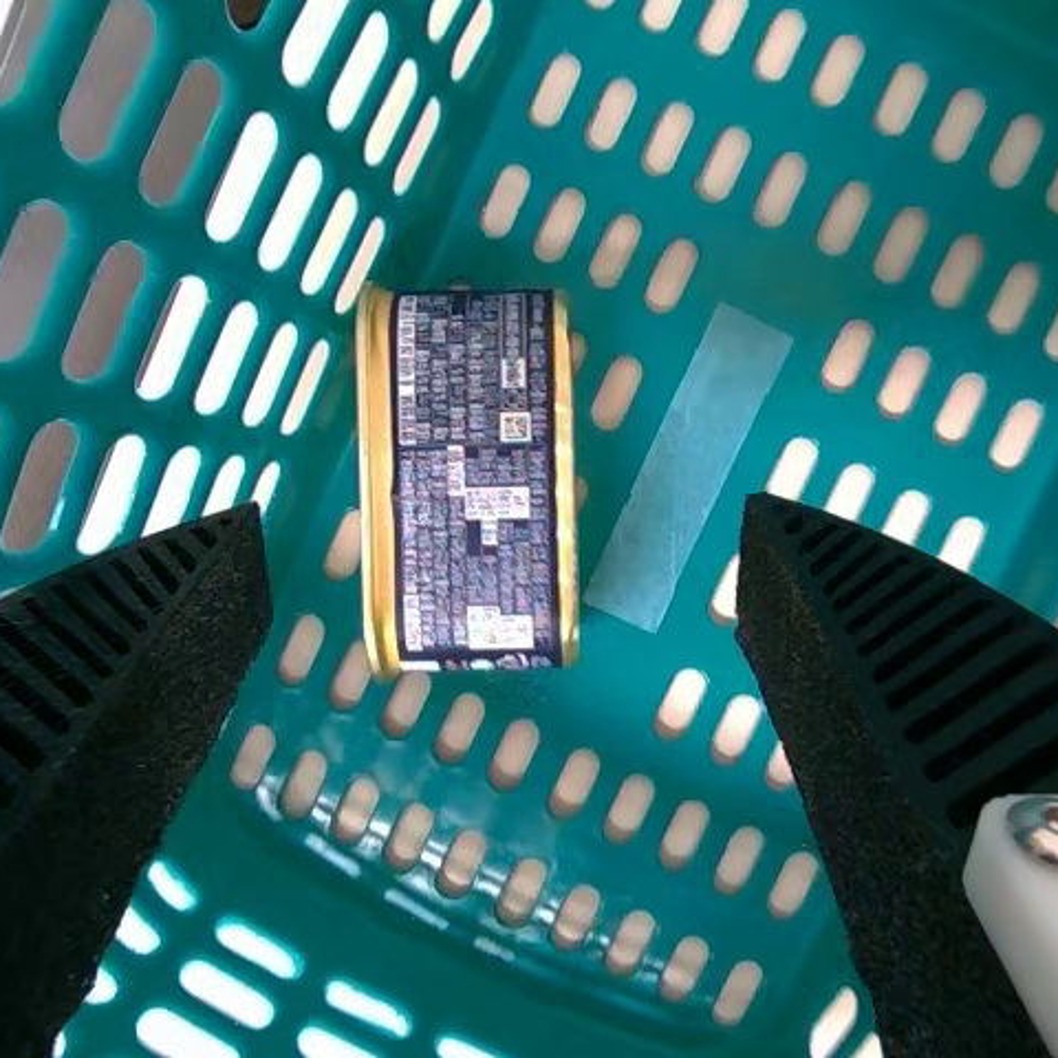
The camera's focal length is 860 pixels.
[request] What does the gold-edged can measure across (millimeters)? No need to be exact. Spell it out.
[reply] Fifty-one millimetres.
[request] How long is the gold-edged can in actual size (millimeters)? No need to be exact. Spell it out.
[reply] Ninety-two millimetres.
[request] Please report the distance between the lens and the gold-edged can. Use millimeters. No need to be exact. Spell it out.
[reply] Two hundred four millimetres.
